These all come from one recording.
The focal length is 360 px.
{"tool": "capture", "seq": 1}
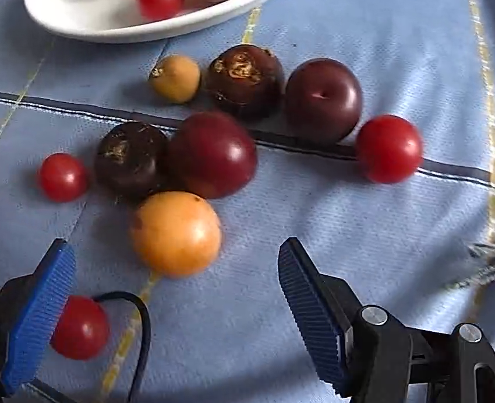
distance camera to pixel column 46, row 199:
18.8 centimetres.
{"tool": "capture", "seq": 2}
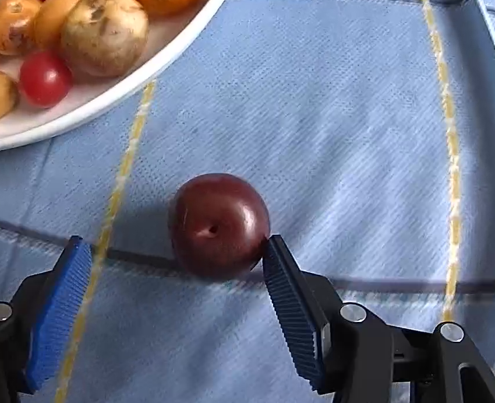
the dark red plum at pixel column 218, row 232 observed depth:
11.9 centimetres.
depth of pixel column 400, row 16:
17.5 centimetres.
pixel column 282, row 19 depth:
18.4 centimetres.
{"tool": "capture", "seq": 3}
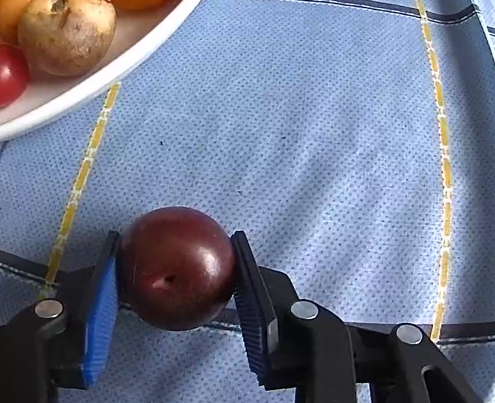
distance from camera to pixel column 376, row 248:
13.3 centimetres.
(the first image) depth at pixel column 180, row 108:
19.6 centimetres.
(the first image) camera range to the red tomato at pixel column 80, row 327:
13.8 centimetres.
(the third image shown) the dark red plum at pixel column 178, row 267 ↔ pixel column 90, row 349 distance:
3.6 centimetres.
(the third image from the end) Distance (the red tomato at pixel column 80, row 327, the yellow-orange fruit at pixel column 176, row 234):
6.1 centimetres.
